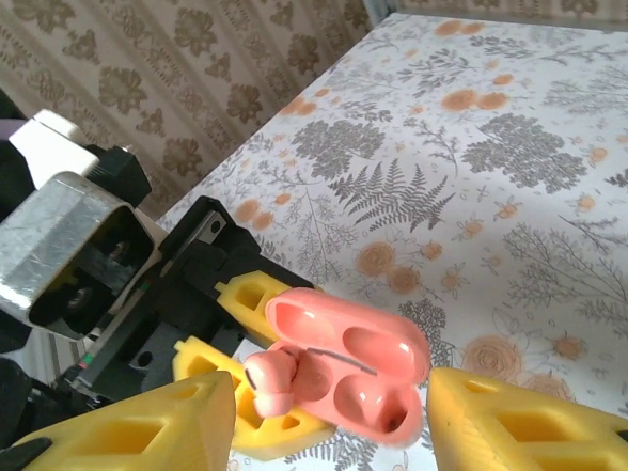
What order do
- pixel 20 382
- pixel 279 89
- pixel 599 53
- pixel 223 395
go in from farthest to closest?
1. pixel 279 89
2. pixel 599 53
3. pixel 20 382
4. pixel 223 395

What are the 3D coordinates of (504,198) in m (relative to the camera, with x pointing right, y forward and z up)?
(0.182, 0.392, 0.036)

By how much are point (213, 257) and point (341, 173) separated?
1.197ft

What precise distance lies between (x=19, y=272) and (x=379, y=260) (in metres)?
0.337

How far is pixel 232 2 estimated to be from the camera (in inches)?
25.39

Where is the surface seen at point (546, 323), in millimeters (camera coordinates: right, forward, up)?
(176, 309, -66)

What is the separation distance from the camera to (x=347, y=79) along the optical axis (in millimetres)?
654

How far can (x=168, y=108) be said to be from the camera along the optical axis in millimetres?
663

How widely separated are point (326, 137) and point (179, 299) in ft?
1.453

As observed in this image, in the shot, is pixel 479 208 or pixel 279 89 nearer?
pixel 479 208

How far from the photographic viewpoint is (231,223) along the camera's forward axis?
0.688ft

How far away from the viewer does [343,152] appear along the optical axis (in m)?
0.545

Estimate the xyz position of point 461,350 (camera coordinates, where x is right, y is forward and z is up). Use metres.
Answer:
(0.117, 0.326, -0.091)

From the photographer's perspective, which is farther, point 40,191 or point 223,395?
point 40,191

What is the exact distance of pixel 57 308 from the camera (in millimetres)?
121

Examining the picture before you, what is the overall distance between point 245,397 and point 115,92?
0.598 m

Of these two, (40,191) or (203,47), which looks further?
(203,47)

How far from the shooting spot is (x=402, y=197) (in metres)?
0.451

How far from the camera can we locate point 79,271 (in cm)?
12.2

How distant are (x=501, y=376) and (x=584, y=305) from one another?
8.2 centimetres

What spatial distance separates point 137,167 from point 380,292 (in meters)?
0.289

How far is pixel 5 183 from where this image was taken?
7.10 inches

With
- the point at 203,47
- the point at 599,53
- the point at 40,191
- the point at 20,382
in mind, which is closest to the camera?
the point at 40,191
